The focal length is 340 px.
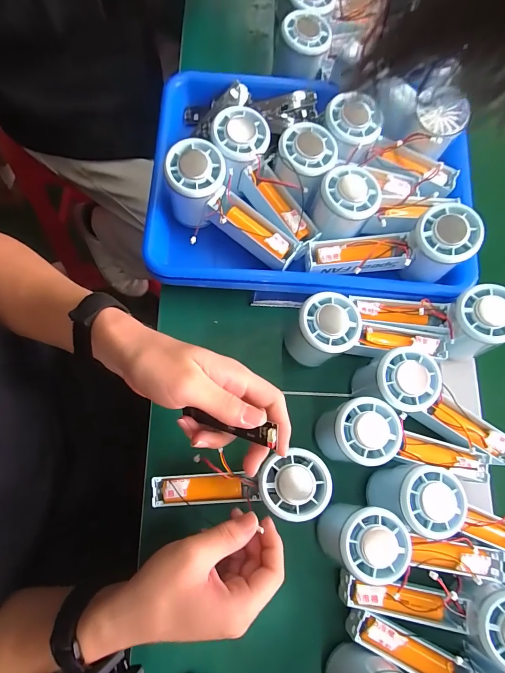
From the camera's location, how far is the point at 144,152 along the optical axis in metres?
0.60

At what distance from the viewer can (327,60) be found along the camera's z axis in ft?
1.57

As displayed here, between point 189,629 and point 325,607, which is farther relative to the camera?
point 325,607

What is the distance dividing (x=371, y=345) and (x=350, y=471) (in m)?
0.12

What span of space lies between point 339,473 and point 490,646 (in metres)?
0.16

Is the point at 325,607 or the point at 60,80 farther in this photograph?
the point at 60,80

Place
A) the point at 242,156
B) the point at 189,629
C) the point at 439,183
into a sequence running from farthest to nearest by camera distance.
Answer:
1. the point at 439,183
2. the point at 242,156
3. the point at 189,629

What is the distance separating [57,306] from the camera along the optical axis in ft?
0.95

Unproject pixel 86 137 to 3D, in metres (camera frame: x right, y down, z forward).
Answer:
(-0.263, -0.294, 0.576)

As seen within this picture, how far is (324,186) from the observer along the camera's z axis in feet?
1.17

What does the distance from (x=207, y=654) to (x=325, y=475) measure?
19.7 cm

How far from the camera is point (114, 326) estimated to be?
251 millimetres

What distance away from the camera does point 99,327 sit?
0.25 metres

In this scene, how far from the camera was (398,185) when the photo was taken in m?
0.41

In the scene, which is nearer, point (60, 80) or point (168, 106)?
point (168, 106)

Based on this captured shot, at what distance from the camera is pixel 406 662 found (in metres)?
0.24

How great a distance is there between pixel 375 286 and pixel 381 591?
280mm

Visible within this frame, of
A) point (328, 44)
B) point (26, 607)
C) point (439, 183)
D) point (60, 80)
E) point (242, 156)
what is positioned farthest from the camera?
point (60, 80)

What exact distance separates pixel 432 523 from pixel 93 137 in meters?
0.68

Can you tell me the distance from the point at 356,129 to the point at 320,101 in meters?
0.09

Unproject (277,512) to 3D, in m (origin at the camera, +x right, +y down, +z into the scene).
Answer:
(0.019, 0.144, 0.254)

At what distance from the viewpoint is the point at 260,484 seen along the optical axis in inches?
10.43

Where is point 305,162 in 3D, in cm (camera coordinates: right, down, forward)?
(4.6, -15.5, 37.0)
